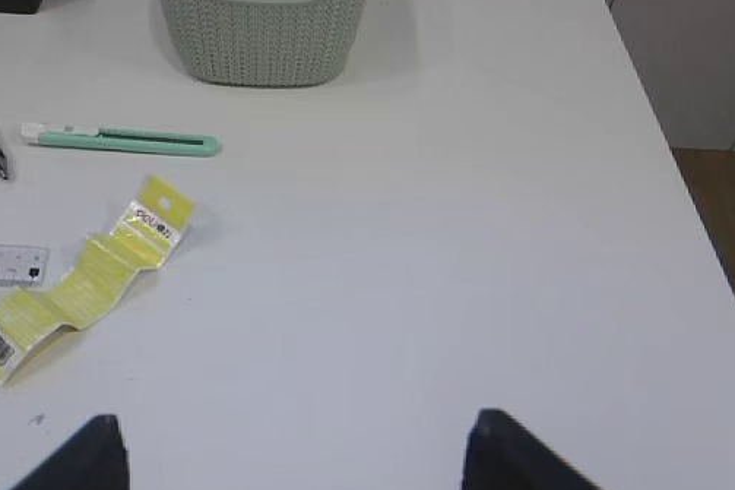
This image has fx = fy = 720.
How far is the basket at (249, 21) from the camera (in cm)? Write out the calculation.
True size: about 13.2 cm
Edge pixels: (167, 22), (358, 22)
Size in pixels = 358 - 167 = 191 px
Distance from the camera = focal length * true size / size in pixels = 720 * 13.2 / 191 = 49.8 cm
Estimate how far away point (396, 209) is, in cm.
46.7
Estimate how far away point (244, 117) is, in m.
0.515
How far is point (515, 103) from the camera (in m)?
0.541
